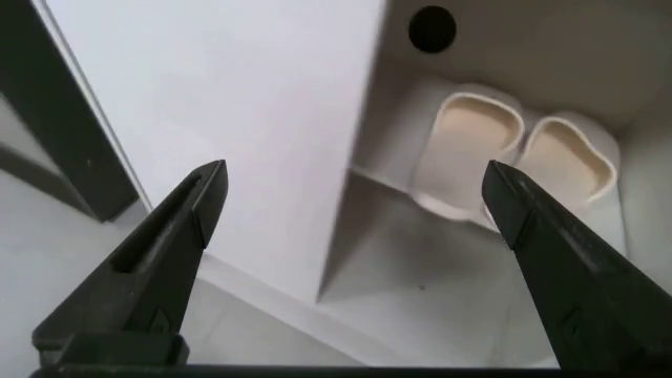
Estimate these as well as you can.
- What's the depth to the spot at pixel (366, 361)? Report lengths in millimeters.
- ~462 millimeters
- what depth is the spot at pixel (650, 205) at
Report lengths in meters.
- ~0.319 meters
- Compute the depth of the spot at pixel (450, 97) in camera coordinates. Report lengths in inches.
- ~14.8 inches
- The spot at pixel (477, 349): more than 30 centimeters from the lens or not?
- yes
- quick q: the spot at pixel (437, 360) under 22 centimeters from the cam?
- no
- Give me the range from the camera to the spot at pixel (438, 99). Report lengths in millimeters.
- ~435 millimeters
